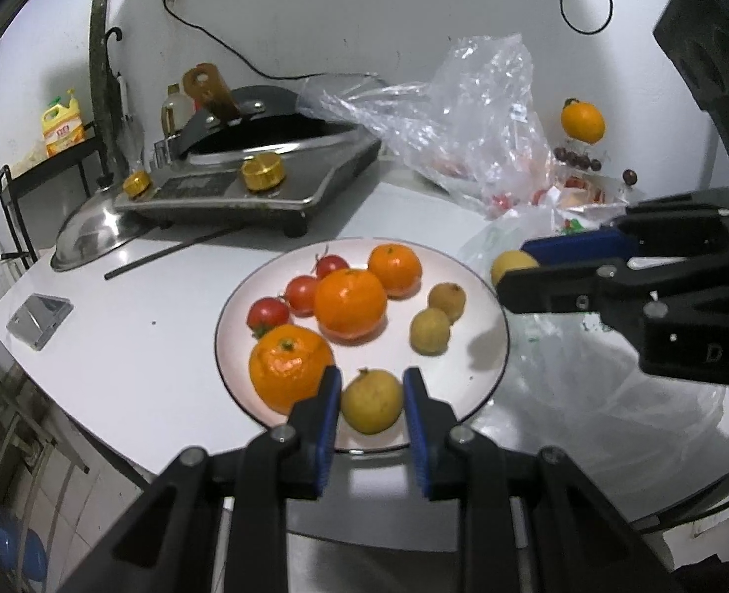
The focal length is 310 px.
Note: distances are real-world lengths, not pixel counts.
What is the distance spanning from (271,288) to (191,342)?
0.08 metres

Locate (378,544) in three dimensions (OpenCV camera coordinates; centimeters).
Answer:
(0.6, 11.0, 10.2)

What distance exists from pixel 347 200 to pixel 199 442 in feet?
1.16

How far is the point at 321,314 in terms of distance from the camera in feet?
0.57

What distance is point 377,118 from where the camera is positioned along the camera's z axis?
39.6 centimetres

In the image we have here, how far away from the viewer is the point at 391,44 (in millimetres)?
490

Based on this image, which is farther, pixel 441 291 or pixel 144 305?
pixel 144 305

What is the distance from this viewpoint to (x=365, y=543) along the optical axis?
102 millimetres

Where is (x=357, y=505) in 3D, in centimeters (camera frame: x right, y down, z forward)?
(-0.4, 9.7, 11.7)

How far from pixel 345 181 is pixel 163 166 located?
0.29 meters

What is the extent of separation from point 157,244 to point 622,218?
460 millimetres

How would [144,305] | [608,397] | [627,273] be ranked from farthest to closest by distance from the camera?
[144,305]
[608,397]
[627,273]

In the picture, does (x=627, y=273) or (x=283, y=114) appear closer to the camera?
(x=627, y=273)

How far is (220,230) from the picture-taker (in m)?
0.34

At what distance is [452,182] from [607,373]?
12.42 inches

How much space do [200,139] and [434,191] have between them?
1.229 feet

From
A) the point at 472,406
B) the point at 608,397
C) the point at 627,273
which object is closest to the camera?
the point at 627,273

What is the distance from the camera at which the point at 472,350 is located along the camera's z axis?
17.7 centimetres

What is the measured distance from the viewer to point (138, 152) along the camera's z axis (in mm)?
696

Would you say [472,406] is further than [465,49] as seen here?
No

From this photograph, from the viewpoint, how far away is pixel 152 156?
1.614 ft

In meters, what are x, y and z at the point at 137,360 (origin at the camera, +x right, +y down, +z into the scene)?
(-0.176, 0.049, 0.183)

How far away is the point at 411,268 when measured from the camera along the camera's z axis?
0.695 ft
